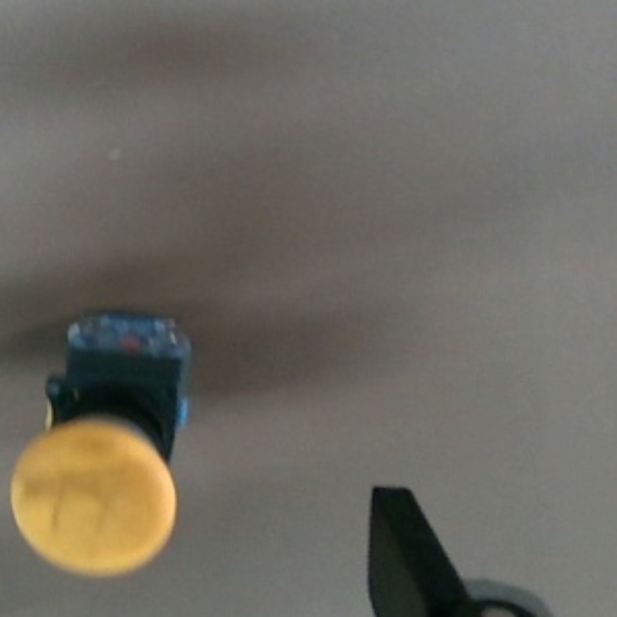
Is the yellow cap at 93,484 narrow enough to fit between fingers that open to 0.8 inches?
=> No
State which way the yellow cap at 93,484 must move sideways for it to be horizontally centred in the photo.
=> Right
